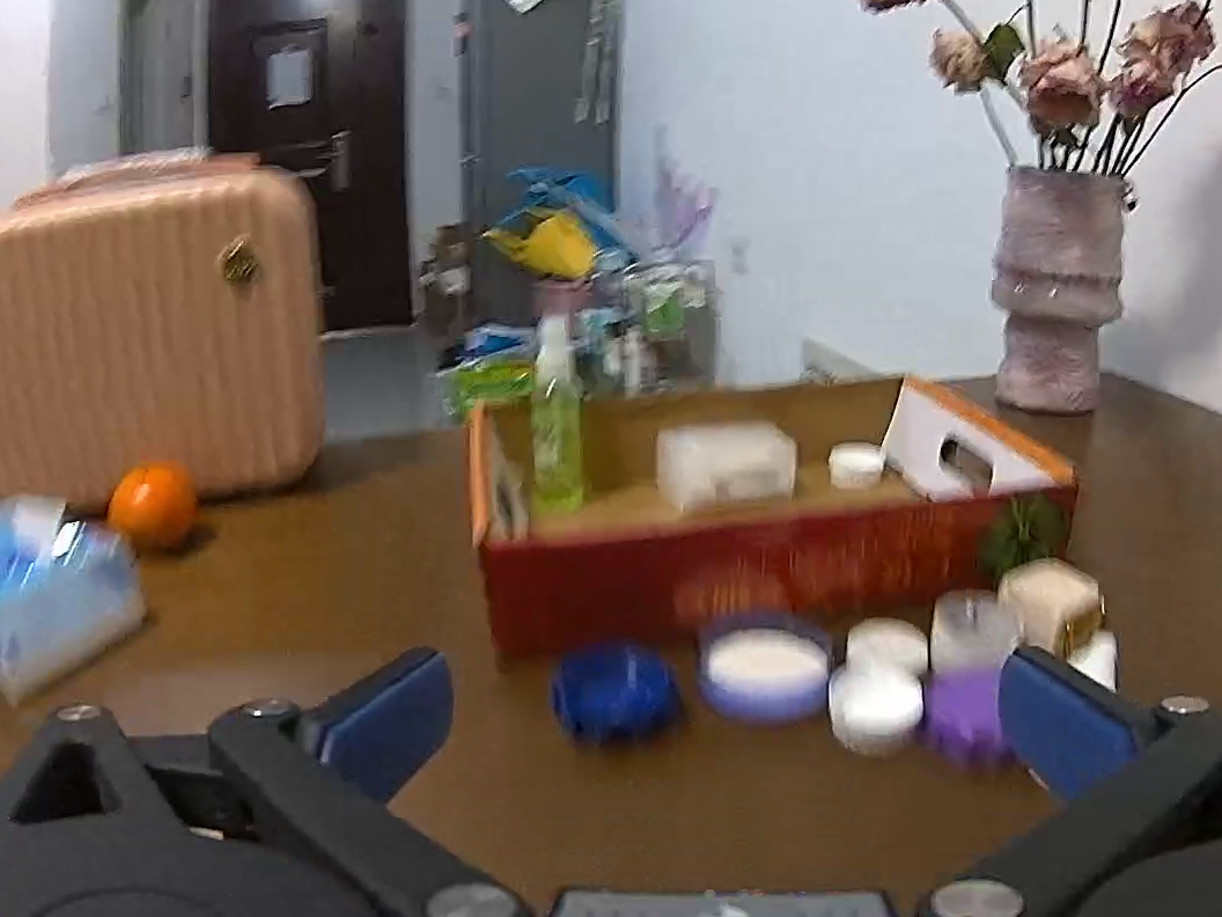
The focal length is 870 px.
how far between the tissue pack at (27, 582) and the green spray bottle at (557, 432) 34.6 cm.
What's the as-the-crow-flies distance from the orange cardboard box at (779, 573) to the white plastic container at (726, 460)? 16.7 cm.
Depth estimate for the small white lid at (858, 463), please. 63.0 cm.
Estimate the blue lid at (613, 689)'s real width, not how big it looks in the image. 5.4 cm.
Depth-wise, the orange cardboard box at (779, 573) or the purple cap at (964, 705): which comes first? The purple cap.
Where along the depth axis is the pink suitcase at (137, 329), counting from the camera? 49.4 cm.
